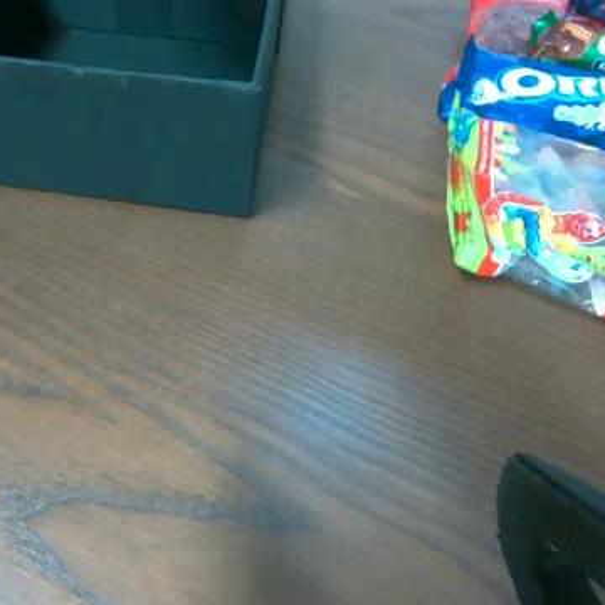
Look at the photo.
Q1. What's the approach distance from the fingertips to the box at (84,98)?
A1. 19.1 centimetres.

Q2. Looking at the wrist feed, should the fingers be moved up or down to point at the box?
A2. Up.

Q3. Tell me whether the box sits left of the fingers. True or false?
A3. True.

